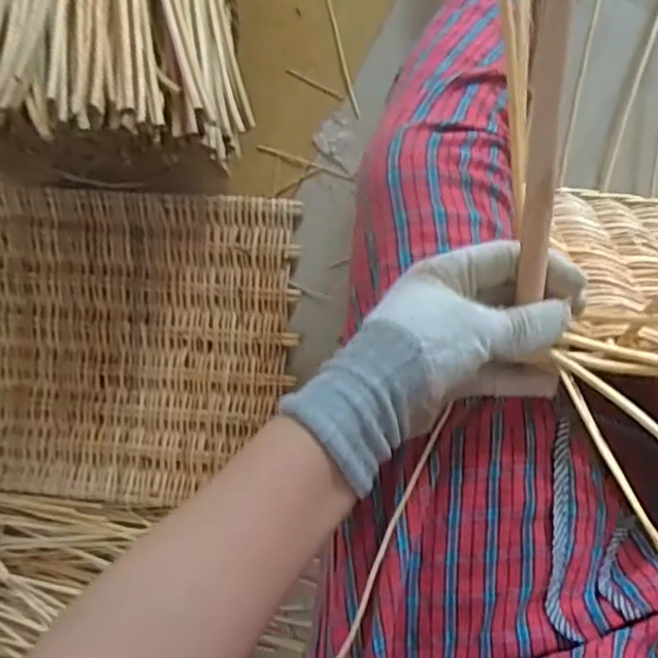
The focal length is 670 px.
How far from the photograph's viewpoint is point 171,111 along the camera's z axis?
0.637 m

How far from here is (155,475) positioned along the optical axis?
787 mm

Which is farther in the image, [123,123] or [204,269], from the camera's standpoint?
[204,269]

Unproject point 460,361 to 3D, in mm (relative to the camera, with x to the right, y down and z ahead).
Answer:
(66, 17, 328)

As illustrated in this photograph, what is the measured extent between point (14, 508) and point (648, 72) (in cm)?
85.9

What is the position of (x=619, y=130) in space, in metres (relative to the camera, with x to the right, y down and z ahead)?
(0.320, -0.214, 0.737)

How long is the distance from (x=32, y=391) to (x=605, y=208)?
2.202 ft

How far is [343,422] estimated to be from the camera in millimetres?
316

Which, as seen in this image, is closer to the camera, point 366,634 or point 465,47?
point 366,634

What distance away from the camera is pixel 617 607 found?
36.5 cm

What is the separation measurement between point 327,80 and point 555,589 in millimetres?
604

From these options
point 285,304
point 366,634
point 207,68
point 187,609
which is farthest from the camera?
point 285,304

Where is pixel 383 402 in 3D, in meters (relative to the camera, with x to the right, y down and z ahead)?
(0.027, 0.037, 0.324)

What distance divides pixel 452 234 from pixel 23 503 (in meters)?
0.641

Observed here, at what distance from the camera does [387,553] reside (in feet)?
1.255

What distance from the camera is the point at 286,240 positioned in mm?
781

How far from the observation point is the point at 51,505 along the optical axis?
80.5 centimetres

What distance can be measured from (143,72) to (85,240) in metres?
0.265

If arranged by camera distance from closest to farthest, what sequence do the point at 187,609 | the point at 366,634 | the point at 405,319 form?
the point at 187,609 → the point at 405,319 → the point at 366,634

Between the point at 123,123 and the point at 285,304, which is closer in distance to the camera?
the point at 123,123

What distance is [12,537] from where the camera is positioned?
82.6cm

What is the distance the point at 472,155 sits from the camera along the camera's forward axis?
44.3 centimetres

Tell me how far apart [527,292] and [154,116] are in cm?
38.1
